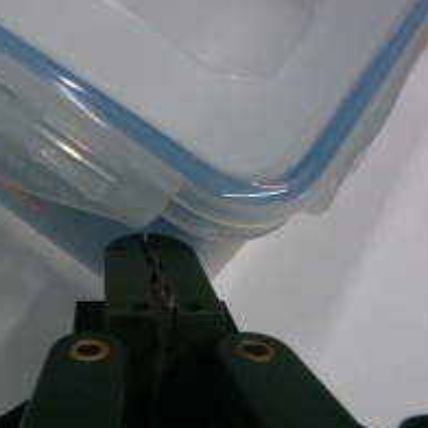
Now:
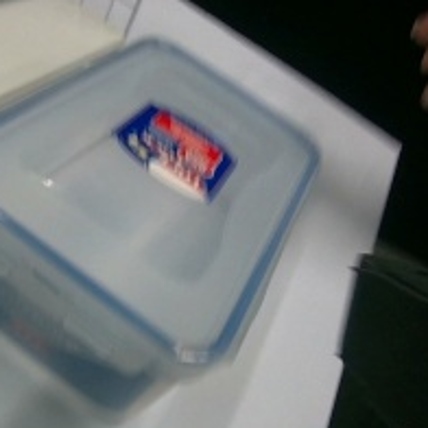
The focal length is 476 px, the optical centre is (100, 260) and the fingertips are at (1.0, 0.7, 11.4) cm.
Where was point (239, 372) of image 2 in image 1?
[359, 219]
